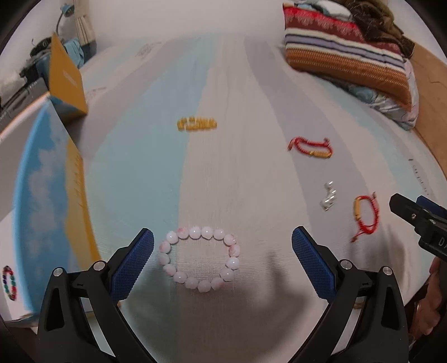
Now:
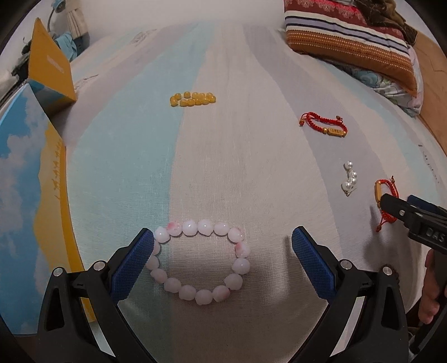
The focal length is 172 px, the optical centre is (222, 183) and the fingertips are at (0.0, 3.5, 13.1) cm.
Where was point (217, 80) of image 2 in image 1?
[218, 102]
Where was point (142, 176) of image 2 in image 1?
[154, 189]
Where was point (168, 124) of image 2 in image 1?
[176, 146]
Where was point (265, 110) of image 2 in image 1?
[259, 135]
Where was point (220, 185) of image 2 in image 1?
[218, 200]
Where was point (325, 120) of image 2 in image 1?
[312, 143]
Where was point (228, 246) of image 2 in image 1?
[224, 248]
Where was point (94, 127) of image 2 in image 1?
[108, 143]
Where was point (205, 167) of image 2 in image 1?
[207, 184]
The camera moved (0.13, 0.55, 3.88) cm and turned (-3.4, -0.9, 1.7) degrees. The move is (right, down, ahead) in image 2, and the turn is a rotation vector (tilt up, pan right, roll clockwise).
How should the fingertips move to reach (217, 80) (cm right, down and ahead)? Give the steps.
Same point in image 1: (218, 102)
Lens distortion: too large to triangulate
Estimated depth ≈ 26.2 cm
Right of the camera ≈ -0.8 cm
Down from the camera ≈ -18.1 cm
From the fingertips = (right, down, depth) - fingertips = (-0.8, -18.1, 26.2) - (0.0, 3.5, 13.1) = (-0.8, -21.6, 13.1) cm
Would closing now pinch that exact spot? no
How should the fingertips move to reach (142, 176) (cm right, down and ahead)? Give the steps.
Same point in image 1: (154, 189)
Lens distortion: too large to triangulate
Estimated depth ≈ 14.8 cm
Right of the camera ≈ -7.4 cm
Down from the camera ≈ -0.7 cm
From the fingertips = (right, down, depth) - fingertips = (-7.4, -0.7, 14.8) - (0.0, 3.5, 13.1) = (-7.4, -4.2, 1.7) cm
Would closing now pinch that exact spot? no
